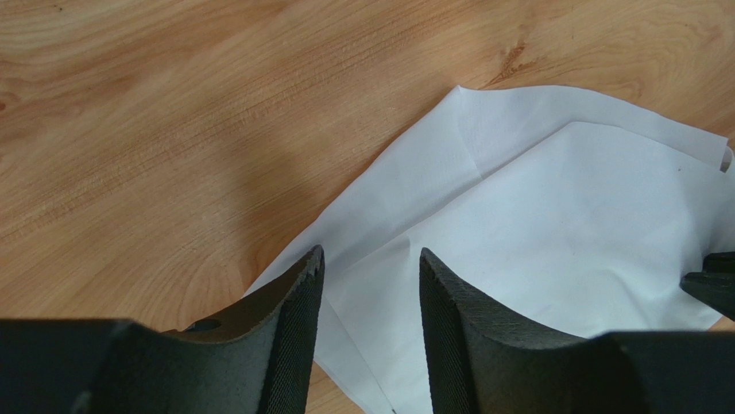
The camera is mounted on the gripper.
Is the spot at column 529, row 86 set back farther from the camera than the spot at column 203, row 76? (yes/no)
Yes

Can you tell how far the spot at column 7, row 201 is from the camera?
5.1 in

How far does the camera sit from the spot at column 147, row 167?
5.4 in

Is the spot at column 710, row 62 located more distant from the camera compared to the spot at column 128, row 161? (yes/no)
Yes

